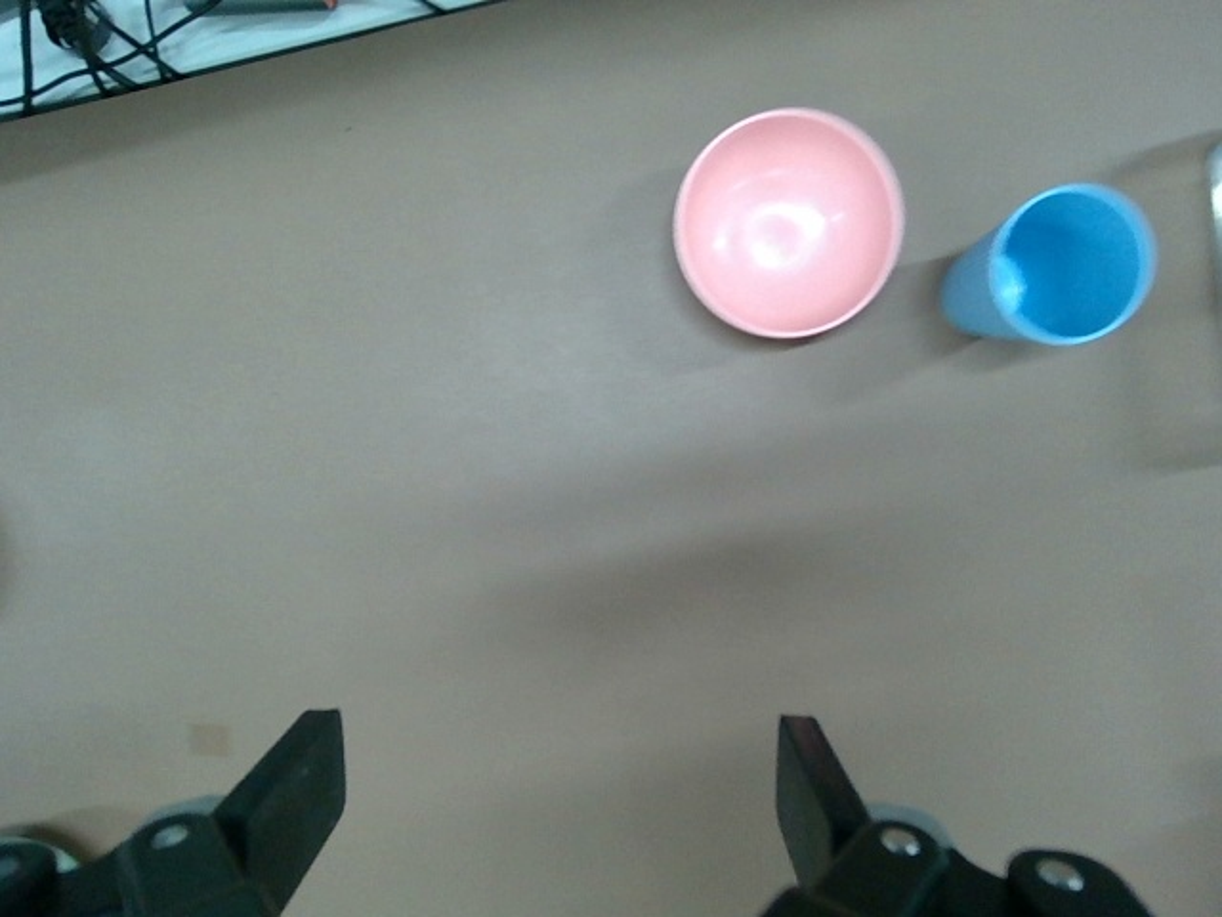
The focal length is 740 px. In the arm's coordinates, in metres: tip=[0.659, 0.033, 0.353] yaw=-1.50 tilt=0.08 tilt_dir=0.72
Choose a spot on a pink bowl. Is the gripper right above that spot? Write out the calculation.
Pink bowl: at (791, 201)
Going straight down, the gripper lands at: (619, 518)
Error right in the picture ≈ 0.115 m
Error up in the picture ≈ 0.210 m
Picture right, in the arm's axes = (cos(yaw), sin(yaw)) = (cos(-1.50), sin(-1.50)) = (0.071, -0.997)
Picture up, in the arm's axes = (-sin(yaw), cos(yaw)) = (0.997, 0.071)
Move = error right * picture right + error up * picture up = 0.115 * (0.071, -0.997) + 0.210 * (0.997, 0.071) = (0.218, -0.100) m
Goal = tip + move = (0.659, 0.033) + (0.218, -0.100) = (0.877, -0.067) m
Distance to move = sqrt(0.218^2 + (-0.100)^2) = 0.240 m
Lined up (within 0.02 m)? 0.240 >= 0.02, so no
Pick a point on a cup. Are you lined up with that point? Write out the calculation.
Cup: at (1062, 272)
Going straight down, the gripper lands at: (619, 518)
Error right in the picture ≈ 0.275 m
Error up in the picture ≈ 0.156 m
Picture right, in the arm's axes = (cos(yaw), sin(yaw)) = (cos(-1.50), sin(-1.50)) = (0.071, -0.997)
Picture up, in the arm's axes = (-sin(yaw), cos(yaw)) = (0.997, 0.071)
Move = error right * picture right + error up * picture up = 0.275 * (0.071, -0.997) + 0.156 * (0.997, 0.071) = (0.175, -0.263) m
Goal = tip + move = (0.659, 0.033) + (0.175, -0.263) = (0.834, -0.230) m
Distance to move = sqrt(0.175^2 + (-0.263)^2) = 0.316 m
Lined up (within 0.02 m)? 0.316 >= 0.02, so no
